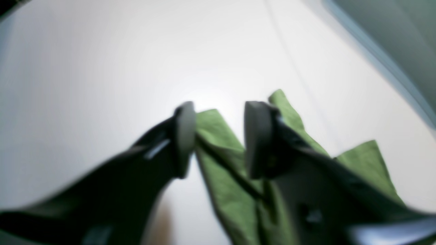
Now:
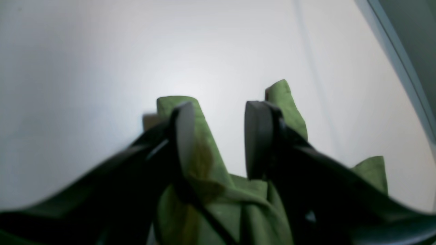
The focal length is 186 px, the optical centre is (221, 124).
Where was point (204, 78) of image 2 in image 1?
[227, 91]
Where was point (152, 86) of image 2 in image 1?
[198, 98]
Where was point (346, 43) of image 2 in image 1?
[329, 54]
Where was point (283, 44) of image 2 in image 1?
[278, 62]
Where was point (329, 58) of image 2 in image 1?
[316, 66]
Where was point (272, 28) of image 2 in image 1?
[268, 53]
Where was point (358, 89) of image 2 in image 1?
[346, 86]
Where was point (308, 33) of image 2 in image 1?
[295, 52]
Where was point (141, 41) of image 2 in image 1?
[188, 73]
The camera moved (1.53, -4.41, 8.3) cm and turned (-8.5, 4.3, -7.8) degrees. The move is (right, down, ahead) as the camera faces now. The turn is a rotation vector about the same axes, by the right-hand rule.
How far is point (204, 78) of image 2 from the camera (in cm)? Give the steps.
In image 1: (227, 91)
Lens distortion: small
Without the rotation = (227, 91) rotated by (8.5, -4.3, 7.8) degrees = (220, 62)
Parallax in x = 220 - 204 = 16 px
Pixels from centre = 220 - 221 = -1 px
Depth = (focal length * move right - pixels from centre * move ahead) / parallax = (186 * 1.53 - (-1) * 8.3) / 16 = (284.58 - (-8.3)) / 16 = 292.88 / 16 = 18.3 cm
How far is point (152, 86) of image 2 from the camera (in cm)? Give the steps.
In image 1: (198, 98)
Lens distortion: small
Without the rotation = (198, 98) rotated by (8.5, -4.3, 7.8) degrees = (189, 65)
Parallax in x = 189 - 152 = 37 px
Pixels from centre = 189 - 221 = -32 px
Depth = (focal length * move right - pixels from centre * move ahead) / parallax = (186 * 1.53 - (-32) * 8.3) / 37 = (284.58 - (-265.6)) / 37 = 550.18 / 37 = 14.9 cm
